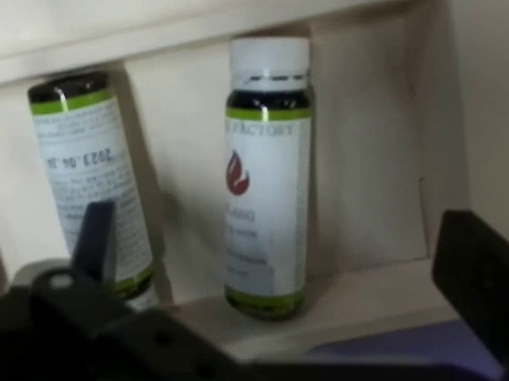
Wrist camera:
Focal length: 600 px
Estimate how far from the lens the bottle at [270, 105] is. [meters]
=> roughly 0.163 meters
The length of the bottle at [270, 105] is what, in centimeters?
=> roughly 8.2 centimeters
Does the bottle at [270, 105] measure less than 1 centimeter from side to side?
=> no
